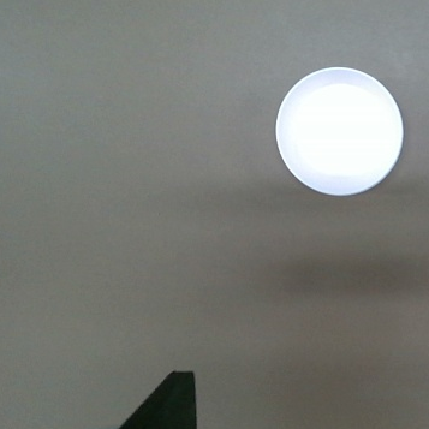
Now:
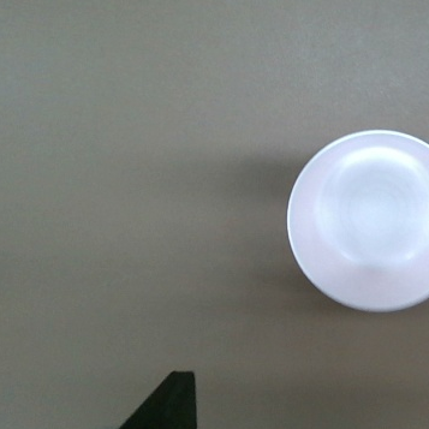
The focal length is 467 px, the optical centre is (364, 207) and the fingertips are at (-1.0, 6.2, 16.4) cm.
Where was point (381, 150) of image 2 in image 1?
[340, 84]
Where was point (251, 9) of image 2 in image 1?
out of view
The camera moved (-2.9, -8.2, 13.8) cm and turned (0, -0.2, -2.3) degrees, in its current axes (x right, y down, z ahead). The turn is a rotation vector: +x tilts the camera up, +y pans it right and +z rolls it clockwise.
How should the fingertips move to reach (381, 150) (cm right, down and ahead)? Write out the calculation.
Same point in image 1: (340, 84)
Lens distortion: small
Without the rotation = (340, 84) rotated by (0, 0.2, 2.3) degrees = (347, 83)
Disparity in y = 83 - 150 = -67 px
Pixels from centre = 83 - 207 = -124 px
Depth = (focal length * move down - pixels from centre * move ahead) / disparity = (467 * (-8.2) - (-124) * 13.8) / (-67) = (-3829.4 - (-1711.2)) / (-67) = -2118.2 / (-67) = 31.6 cm
Right of the camera = (x - centre x) * depth / focal length = (381 - 364) * 31.6 / 467 = 1.2 cm
Down from the camera = (y - centre y) * depth / focal length = (150 - 207) * 31.6 / 467 = -3.9 cm
From the fingertips = (right, down, depth) - fingertips = (1.2, -3.9, 31.6) - (-1.0, 6.2, 16.4) = (2.2, -10.1, 15.2) cm
Would closing now pinch that exact spot? no
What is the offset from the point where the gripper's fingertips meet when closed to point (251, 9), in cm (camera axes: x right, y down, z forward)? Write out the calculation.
Same point in image 1: out of view, so can't triangulate
Depth by eye: about 31.6 cm
Right of the camera = (x - centre x) * depth / focal length = (251 - 364) * 31.6 / 467 = -7.6 cm
Down from the camera = (y - centre y) * depth / focal length = (9 - 207) * 31.6 / 467 = -13.4 cm
From the fingertips = (right, down, depth) - fingertips = (-7.6, -13.4, 31.6) - (-1.0, 6.2, 16.4) = (-6.6, -19.6, 15.2) cm
Would closing now pinch that exact spot? no
